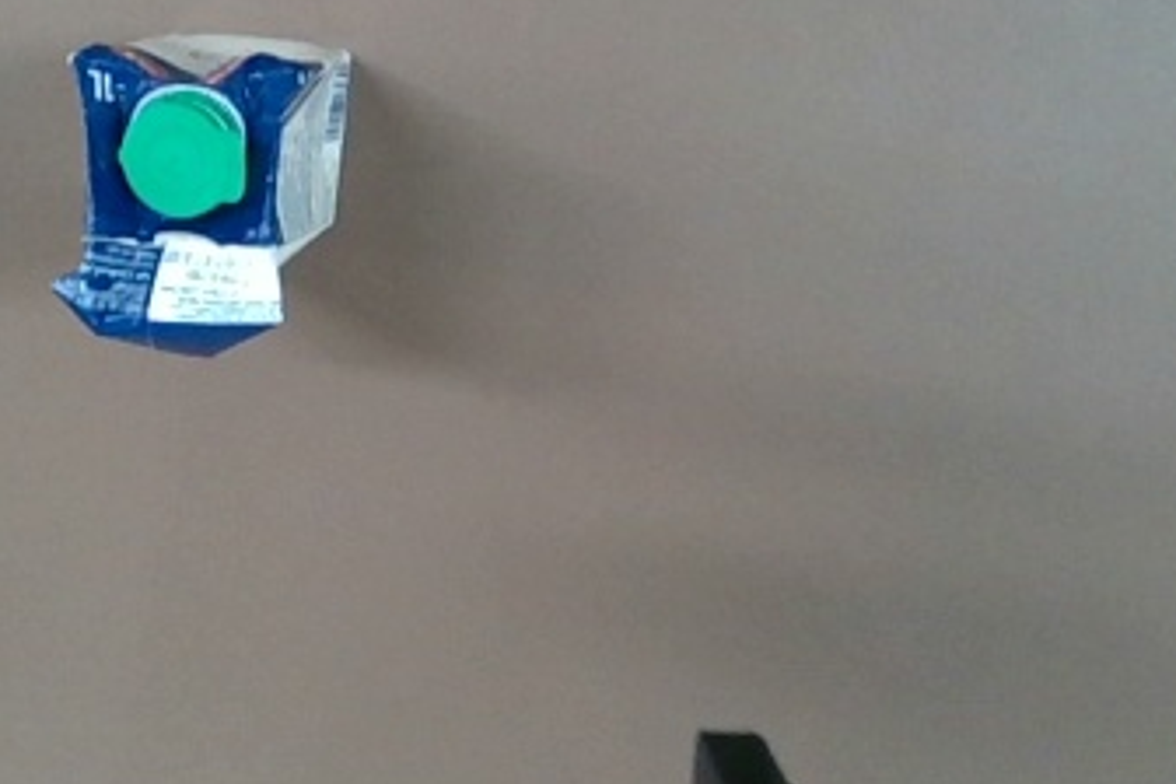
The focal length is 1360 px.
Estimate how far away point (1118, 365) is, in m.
0.55
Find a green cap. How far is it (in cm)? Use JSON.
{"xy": [183, 152], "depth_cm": 34.7}
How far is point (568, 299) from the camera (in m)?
0.55
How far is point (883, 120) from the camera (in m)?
0.54
